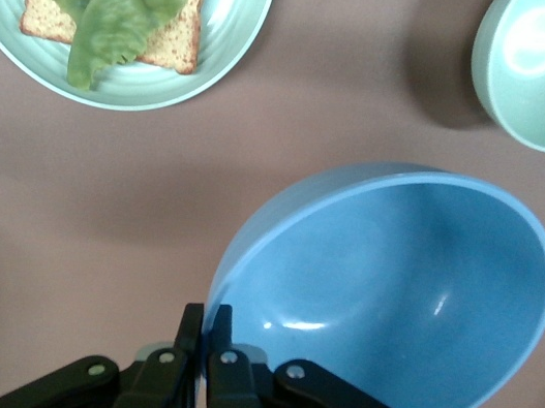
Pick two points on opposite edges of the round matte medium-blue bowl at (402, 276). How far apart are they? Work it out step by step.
Physical size ≈ 12.0 cm
Edge pixels: (245, 224), (540, 337)
Apparent size = √((540 − 245)² + (337 − 224)²) = 316 px
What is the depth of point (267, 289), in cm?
19.2
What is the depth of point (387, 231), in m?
0.186
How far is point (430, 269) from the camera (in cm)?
18.6
